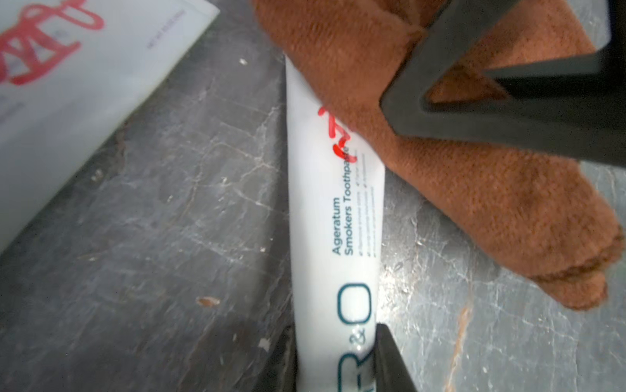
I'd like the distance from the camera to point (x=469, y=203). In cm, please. 9.2 centimeters
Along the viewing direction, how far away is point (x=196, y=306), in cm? 9.2 centimeters
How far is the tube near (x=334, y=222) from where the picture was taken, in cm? 8.9 centimeters
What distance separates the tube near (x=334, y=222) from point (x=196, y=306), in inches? 2.1 inches
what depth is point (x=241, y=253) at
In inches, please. 3.9 inches
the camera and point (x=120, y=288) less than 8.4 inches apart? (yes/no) Yes
